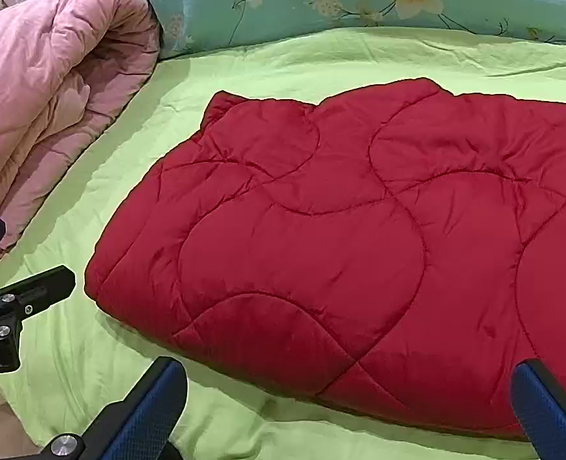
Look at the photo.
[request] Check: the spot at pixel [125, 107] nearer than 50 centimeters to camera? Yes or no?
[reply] No.
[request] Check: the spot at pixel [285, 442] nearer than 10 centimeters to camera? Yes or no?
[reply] No.
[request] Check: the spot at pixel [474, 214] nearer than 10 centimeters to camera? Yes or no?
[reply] No.
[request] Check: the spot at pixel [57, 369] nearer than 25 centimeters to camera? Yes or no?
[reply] No.
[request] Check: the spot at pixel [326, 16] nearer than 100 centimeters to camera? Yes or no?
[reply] Yes.
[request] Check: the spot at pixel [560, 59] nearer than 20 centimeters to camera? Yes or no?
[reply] No.
